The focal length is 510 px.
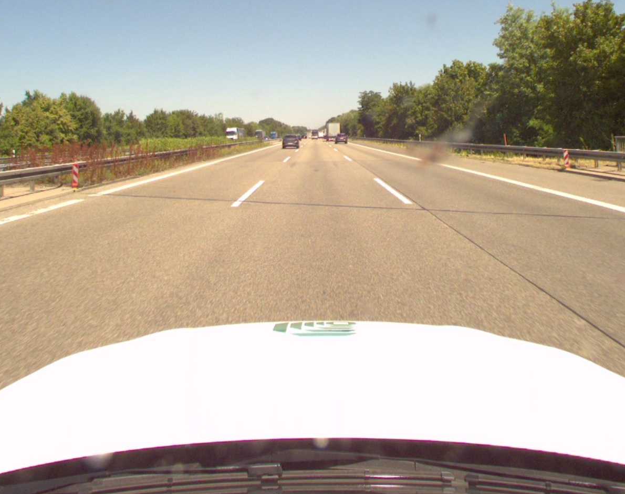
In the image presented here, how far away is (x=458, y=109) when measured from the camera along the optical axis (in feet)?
149

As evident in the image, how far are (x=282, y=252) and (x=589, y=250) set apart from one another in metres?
3.76

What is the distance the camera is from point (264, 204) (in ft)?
35.6

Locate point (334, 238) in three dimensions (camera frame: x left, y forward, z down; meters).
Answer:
(-0.31, 7.41, -0.15)

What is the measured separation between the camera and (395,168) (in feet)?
66.5

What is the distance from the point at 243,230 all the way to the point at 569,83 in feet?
74.7

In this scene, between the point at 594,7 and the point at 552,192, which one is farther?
the point at 594,7

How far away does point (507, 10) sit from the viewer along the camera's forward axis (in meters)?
35.8

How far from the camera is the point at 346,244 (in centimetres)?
694

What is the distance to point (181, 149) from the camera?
1070 inches

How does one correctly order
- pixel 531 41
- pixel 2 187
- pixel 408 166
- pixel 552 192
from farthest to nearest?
pixel 531 41, pixel 408 166, pixel 2 187, pixel 552 192

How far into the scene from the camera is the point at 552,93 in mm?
28909

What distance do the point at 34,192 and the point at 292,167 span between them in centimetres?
1146

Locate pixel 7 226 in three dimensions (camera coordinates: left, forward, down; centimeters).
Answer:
(513, 867, -37)

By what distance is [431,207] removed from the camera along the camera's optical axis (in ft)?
32.7

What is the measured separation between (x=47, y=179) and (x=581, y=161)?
59.5 ft

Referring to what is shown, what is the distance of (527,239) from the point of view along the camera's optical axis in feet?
23.7

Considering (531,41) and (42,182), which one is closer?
(42,182)

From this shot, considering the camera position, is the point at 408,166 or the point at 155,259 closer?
the point at 155,259

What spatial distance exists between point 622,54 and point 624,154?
749 centimetres

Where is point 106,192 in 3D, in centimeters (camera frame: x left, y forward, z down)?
(546, 1348, -145)

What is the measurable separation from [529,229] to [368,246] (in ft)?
9.05

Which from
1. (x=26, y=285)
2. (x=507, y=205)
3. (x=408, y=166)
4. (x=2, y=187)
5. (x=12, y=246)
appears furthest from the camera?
(x=408, y=166)
